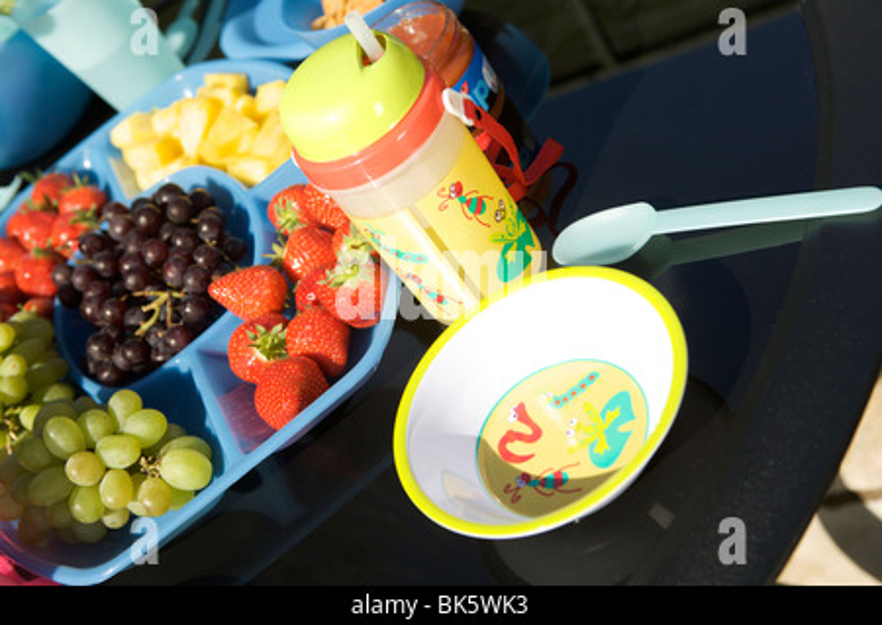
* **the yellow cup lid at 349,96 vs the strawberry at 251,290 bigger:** the yellow cup lid
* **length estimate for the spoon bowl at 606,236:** 56 mm
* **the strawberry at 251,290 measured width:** 29 mm
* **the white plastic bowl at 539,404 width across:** 156 mm
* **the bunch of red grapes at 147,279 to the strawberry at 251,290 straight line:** 100 mm
